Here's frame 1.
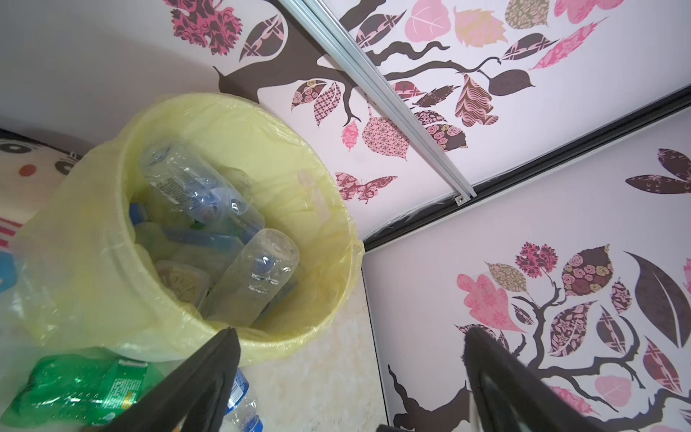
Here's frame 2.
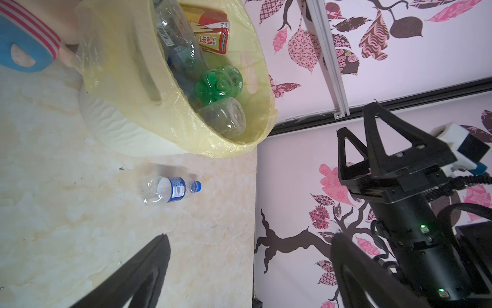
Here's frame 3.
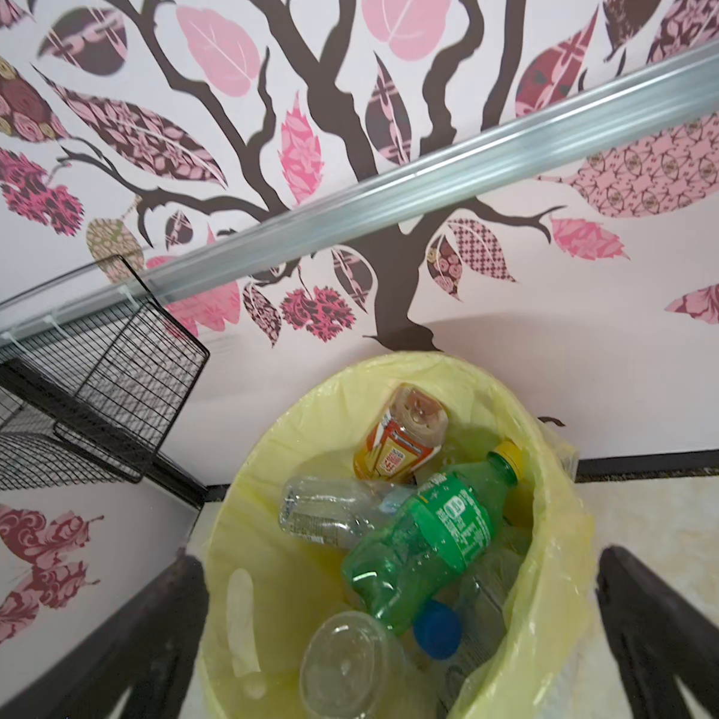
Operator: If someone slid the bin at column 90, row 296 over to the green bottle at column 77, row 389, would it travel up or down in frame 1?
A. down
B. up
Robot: A.
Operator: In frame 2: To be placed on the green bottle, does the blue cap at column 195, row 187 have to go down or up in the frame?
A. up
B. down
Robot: A.
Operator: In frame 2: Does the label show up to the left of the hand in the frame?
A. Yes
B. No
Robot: A.
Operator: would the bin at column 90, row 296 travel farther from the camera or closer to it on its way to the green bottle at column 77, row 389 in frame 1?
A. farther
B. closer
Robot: A.
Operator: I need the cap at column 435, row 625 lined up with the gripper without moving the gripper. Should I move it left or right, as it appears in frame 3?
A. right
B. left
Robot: B.
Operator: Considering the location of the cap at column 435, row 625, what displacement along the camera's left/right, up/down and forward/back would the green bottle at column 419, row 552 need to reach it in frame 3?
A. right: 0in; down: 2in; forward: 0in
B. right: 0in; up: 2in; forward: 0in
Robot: A.
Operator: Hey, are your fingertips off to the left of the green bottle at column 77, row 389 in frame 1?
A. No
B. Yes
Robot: A.
